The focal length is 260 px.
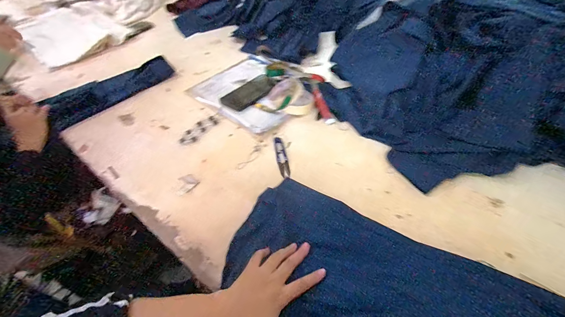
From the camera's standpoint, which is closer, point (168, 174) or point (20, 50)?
point (168, 174)

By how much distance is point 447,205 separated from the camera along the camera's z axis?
0.436m

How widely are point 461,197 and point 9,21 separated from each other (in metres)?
1.838

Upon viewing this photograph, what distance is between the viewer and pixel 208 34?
39.88 inches

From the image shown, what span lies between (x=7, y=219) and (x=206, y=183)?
0.521 m

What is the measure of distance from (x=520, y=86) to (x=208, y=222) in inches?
23.86

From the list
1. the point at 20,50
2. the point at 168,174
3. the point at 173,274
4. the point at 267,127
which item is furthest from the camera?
the point at 20,50

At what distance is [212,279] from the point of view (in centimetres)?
40.1

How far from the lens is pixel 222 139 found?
598 millimetres

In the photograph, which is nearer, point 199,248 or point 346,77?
point 199,248

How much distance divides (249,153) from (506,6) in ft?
1.967

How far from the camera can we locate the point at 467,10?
0.555 meters

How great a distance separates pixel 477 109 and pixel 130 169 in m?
0.709

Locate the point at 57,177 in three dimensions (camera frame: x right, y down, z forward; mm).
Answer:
(-584, 50, 679)

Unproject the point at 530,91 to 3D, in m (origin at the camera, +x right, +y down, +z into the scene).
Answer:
(0.429, -0.117, 0.453)

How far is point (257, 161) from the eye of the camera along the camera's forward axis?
54.6 cm

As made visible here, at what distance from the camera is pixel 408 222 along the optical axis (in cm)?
42.4

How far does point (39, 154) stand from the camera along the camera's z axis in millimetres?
629

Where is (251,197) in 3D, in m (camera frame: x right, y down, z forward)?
(-0.057, 0.073, 0.488)

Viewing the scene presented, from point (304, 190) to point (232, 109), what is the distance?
0.977 feet

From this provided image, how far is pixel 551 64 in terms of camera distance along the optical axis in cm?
44.3

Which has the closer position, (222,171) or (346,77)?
(222,171)

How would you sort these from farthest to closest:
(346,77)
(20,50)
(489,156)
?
1. (20,50)
2. (346,77)
3. (489,156)
